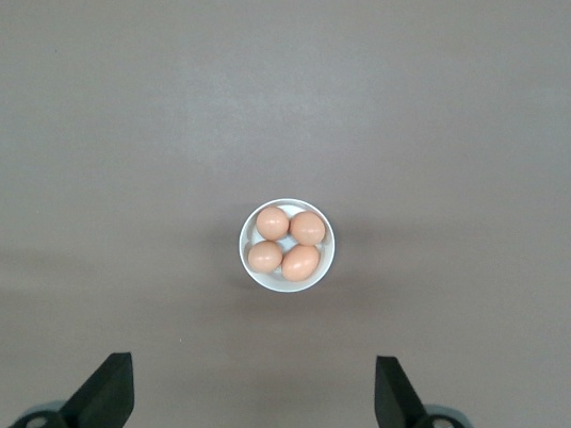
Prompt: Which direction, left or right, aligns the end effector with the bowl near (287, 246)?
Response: right

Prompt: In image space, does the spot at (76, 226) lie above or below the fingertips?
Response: above

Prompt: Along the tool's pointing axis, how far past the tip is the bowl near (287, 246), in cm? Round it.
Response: 38

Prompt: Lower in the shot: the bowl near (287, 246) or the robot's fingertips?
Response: the robot's fingertips

